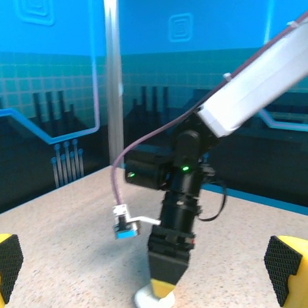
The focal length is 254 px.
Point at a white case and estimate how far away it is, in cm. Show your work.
Pixel: (152, 300)
Endpoints: (134, 298), (174, 298)
Size in the image = 174 − 134 = 40 px
Physical size ≈ 6.2 cm
Depth = focal length × physical size / size in the image = 254 × 6.2 / 40 = 39.4 cm
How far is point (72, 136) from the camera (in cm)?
84.7
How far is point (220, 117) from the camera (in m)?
0.342
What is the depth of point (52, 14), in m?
0.713
